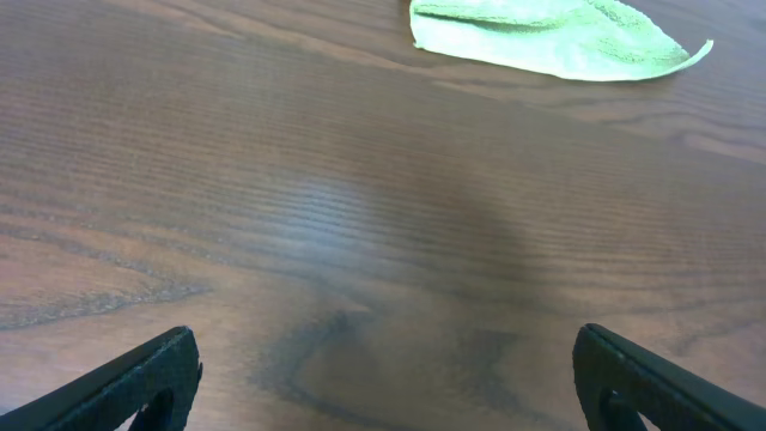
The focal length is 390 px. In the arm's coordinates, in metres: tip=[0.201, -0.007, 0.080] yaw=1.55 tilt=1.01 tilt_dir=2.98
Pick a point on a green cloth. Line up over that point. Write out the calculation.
Green cloth: at (572, 40)
Going straight down, the gripper lands at: (335, 401)
Offset right in the image ≈ 0.188 m
Offset up in the image ≈ 0.290 m
Image right, in the arm's axes = (cos(yaw), sin(yaw)) = (cos(1.55), sin(1.55)) = (0.021, 1.000)
Image up, in the arm's axes = (-sin(yaw), cos(yaw)) = (-1.000, 0.021)
Move = offset right × image right + offset up × image up = 0.188 × (0.021, 1.000) + 0.290 × (-1.000, 0.021) = (-0.286, 0.194) m
Goal = tip + move = (0.201, -0.007) + (-0.286, 0.194) = (-0.085, 0.187) m
Length of the move = √((-0.286)² + 0.194²) = 0.346 m
Lined up already (within 0.02 m)? 0.346 ≥ 0.02, so no
